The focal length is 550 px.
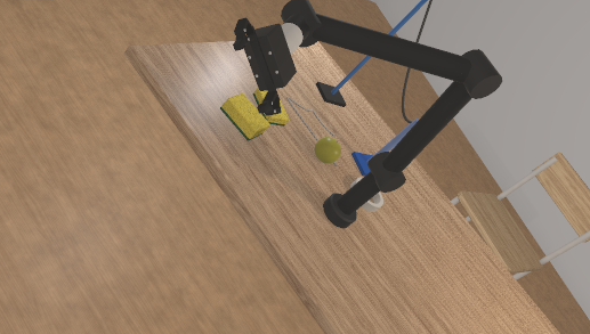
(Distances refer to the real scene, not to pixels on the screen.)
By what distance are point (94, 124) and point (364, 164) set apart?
1083 mm

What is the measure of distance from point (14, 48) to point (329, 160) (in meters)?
1.36

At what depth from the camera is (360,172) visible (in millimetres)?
1562

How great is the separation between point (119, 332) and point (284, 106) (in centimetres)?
82.5

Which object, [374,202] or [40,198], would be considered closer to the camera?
[374,202]

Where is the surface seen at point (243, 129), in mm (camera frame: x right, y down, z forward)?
(-122, -90, 1300)

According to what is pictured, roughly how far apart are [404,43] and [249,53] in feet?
1.04

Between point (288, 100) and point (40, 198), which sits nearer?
point (288, 100)

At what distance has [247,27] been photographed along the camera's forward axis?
847 mm

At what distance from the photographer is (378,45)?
1023mm

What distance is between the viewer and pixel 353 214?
133.8cm

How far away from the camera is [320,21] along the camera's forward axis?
3.357 feet

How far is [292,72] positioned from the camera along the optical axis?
926mm

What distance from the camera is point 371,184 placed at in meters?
1.26

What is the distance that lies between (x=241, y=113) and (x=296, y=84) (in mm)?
393

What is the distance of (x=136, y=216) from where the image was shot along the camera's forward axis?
1924 mm

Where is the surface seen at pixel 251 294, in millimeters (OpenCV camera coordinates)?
(-160, 472, 2050)

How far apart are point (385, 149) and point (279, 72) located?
2.396 feet

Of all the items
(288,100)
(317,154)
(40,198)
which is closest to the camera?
(317,154)

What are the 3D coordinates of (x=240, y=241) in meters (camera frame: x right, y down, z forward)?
(-0.217, 0.293, 2.181)

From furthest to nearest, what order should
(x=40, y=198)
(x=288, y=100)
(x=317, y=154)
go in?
(x=40, y=198)
(x=288, y=100)
(x=317, y=154)

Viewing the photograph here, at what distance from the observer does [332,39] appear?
3.383ft
